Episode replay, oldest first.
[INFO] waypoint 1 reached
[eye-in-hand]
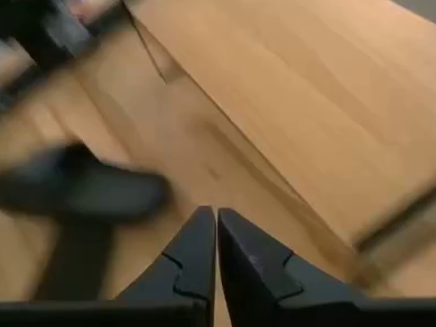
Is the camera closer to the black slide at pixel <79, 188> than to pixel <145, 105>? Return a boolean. true
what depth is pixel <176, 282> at 0.062 m
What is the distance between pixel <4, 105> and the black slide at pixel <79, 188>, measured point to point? 0.305 m
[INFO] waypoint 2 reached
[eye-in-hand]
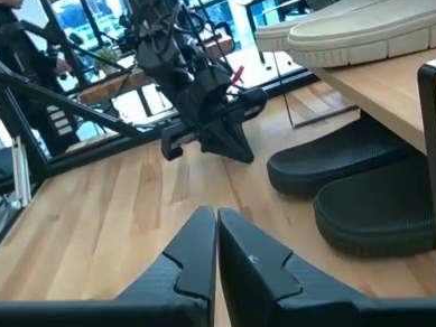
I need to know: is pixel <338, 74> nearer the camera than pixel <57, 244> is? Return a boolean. true
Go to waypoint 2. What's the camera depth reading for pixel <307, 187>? 0.386 m
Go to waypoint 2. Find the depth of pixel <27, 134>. 0.680 m
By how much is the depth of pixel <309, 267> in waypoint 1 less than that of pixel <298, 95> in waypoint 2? 0.620 m
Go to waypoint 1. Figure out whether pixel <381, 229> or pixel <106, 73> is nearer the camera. pixel <381, 229>
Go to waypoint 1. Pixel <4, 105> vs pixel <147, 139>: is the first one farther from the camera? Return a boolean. true
